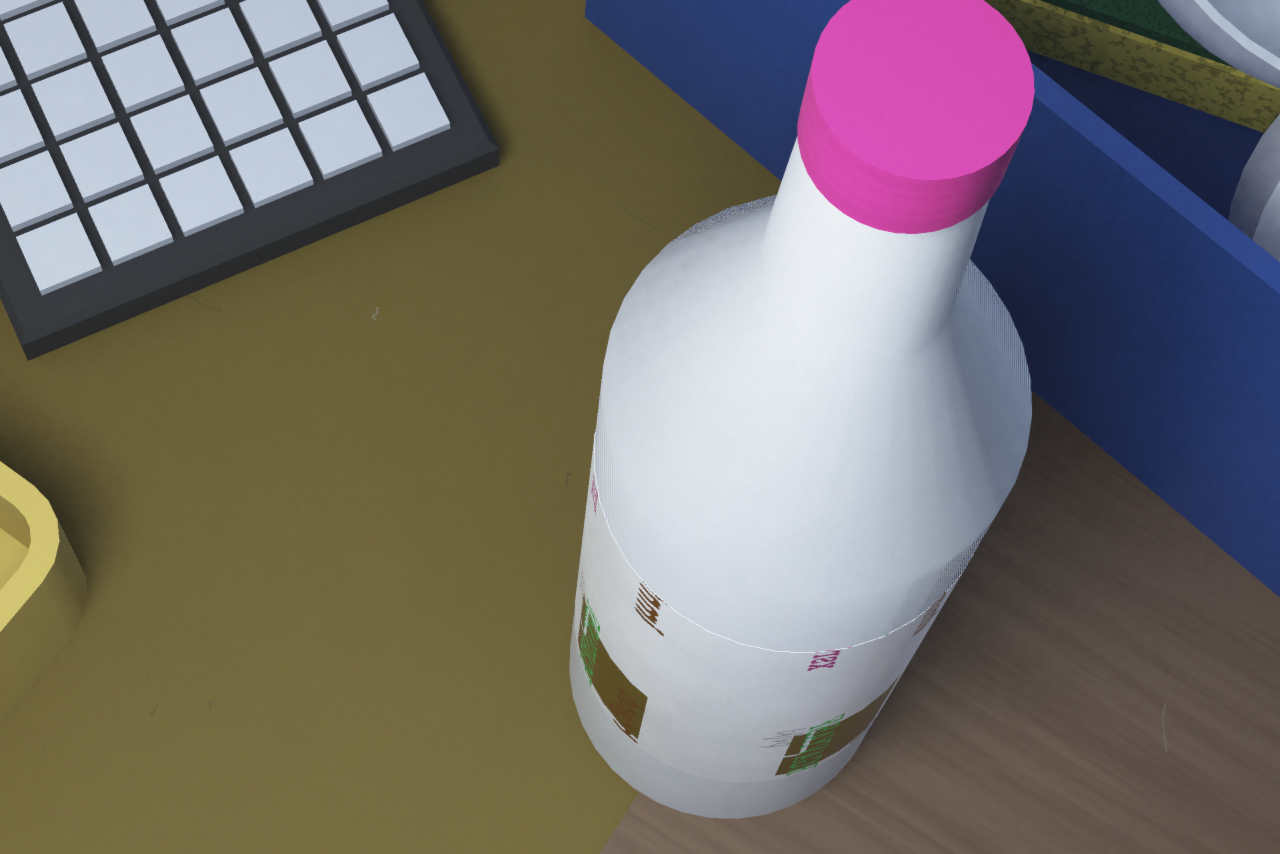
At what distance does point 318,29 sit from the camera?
66.0cm

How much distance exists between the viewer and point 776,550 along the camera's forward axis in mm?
429

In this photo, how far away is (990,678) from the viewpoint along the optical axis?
0.63m

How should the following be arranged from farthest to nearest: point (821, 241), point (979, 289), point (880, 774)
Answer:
point (880, 774) → point (979, 289) → point (821, 241)

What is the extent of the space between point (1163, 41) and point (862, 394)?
0.29m

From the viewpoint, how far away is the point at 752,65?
633mm

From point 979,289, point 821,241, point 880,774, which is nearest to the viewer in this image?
point 821,241

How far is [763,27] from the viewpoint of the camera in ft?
2.02

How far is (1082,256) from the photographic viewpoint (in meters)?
0.58

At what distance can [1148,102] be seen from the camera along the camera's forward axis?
681 millimetres

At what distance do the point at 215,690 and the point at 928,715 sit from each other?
173 mm

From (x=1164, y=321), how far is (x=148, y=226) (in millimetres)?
250

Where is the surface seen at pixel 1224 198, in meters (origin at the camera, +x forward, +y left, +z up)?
(0.673, -0.154, 0.060)

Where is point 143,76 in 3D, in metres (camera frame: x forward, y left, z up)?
(0.652, 0.127, 0.089)

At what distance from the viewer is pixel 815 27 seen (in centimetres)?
59.5

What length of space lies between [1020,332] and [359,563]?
17.3cm

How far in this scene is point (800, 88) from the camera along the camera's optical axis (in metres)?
0.62

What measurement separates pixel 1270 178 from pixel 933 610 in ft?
0.56

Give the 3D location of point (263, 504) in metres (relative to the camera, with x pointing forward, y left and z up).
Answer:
(0.632, 0.093, -0.019)

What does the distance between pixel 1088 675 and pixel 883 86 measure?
0.32 meters

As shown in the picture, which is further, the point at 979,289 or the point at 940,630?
the point at 940,630

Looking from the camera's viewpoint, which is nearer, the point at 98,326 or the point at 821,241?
the point at 821,241
